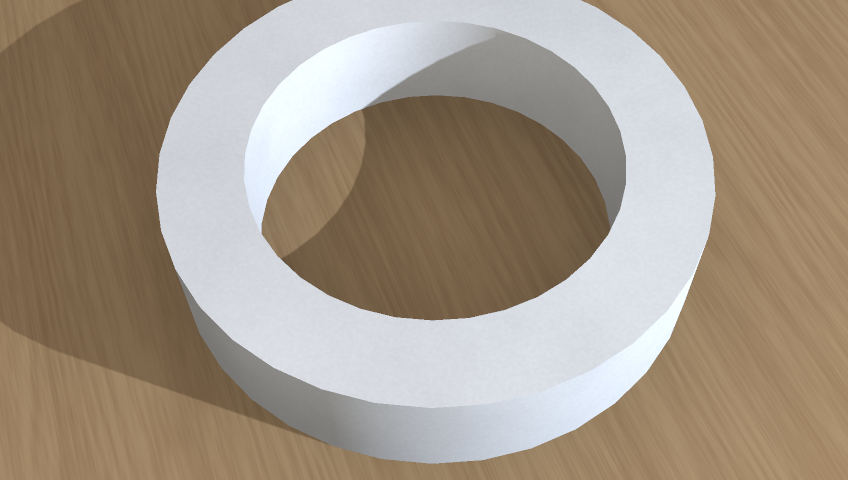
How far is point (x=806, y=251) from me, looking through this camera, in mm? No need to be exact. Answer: 226
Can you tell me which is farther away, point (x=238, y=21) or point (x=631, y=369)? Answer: point (x=238, y=21)
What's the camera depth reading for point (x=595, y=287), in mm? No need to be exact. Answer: 193
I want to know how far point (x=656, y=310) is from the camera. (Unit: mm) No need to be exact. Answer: 190
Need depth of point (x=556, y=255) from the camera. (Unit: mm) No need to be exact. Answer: 226
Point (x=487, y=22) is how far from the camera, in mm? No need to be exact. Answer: 232
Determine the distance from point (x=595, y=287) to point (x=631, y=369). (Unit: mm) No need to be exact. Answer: 18
